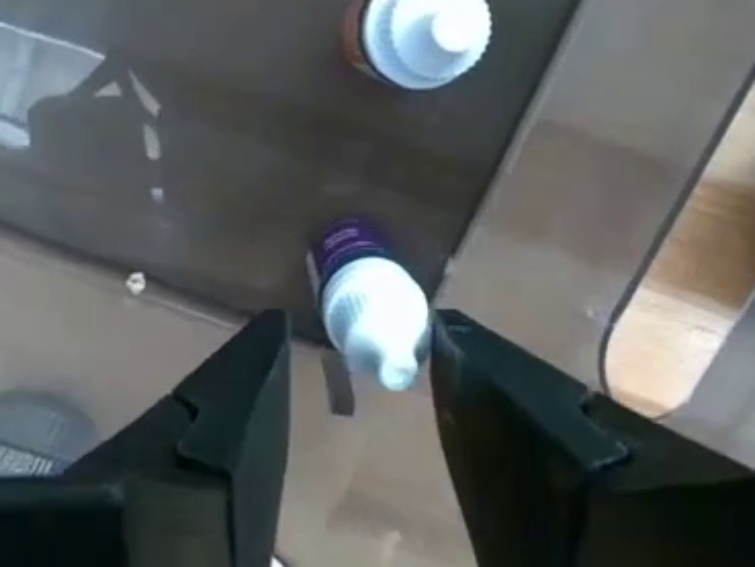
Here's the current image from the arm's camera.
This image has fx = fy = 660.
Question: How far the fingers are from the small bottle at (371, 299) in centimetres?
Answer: Distance is 0.7 centimeters.

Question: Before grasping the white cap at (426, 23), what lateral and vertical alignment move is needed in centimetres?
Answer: Translate 0.6 centimeters right and 5.0 centimeters up.

